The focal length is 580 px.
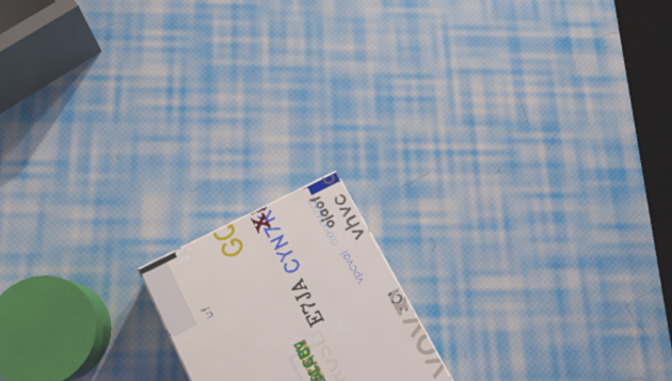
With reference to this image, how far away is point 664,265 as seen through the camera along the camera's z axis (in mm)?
781

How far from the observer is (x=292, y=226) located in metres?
0.220

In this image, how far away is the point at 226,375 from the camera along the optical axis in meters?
0.203

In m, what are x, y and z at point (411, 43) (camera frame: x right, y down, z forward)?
(0.035, -0.069, 0.276)

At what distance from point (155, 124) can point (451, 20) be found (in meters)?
0.147

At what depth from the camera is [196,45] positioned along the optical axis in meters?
0.261

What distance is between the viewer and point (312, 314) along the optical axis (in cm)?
21.3

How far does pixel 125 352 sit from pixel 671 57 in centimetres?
78.1

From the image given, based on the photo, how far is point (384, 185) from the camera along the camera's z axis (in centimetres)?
25.6

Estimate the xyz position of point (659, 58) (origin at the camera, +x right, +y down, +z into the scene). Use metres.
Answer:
(0.419, -0.171, 0.793)

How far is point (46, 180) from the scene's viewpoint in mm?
236

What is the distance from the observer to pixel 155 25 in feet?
0.854
